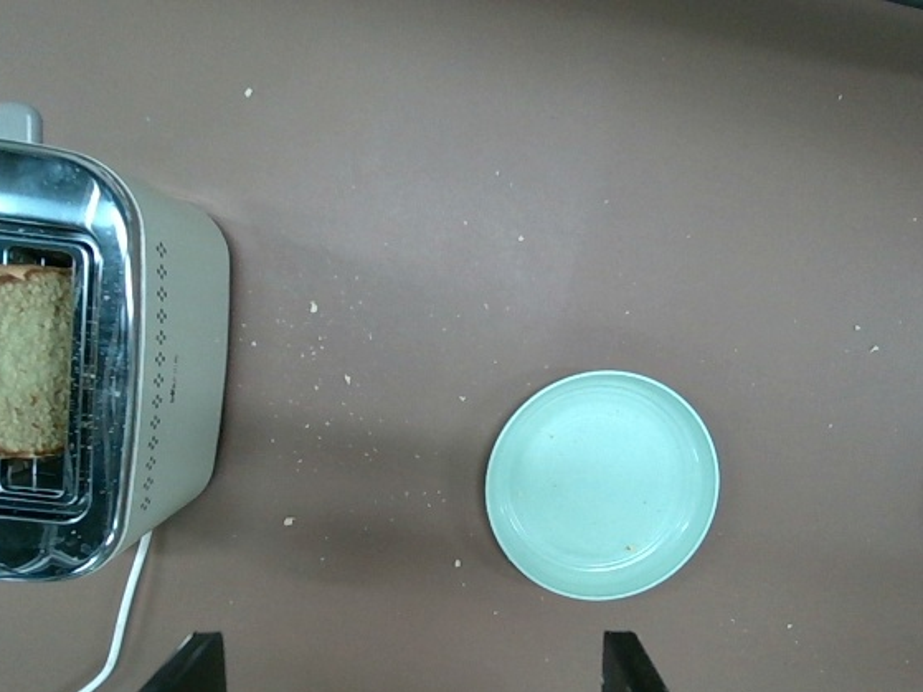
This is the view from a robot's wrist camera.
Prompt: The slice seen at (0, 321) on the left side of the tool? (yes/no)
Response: yes

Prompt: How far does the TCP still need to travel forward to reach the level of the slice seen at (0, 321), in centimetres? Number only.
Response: 16.9

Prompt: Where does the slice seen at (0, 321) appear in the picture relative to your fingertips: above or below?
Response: above

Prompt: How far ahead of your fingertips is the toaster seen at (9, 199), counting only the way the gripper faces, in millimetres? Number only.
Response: 190

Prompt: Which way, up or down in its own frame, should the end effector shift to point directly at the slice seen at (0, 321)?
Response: up

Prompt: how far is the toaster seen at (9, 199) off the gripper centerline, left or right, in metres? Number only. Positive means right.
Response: -0.230

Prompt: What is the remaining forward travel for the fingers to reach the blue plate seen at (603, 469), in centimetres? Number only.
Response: 38.8

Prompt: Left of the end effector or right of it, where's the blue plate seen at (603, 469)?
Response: right

